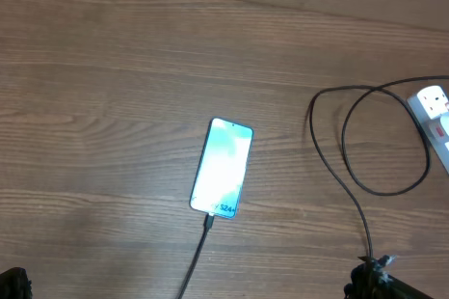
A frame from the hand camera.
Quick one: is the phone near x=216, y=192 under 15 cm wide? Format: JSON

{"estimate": true}

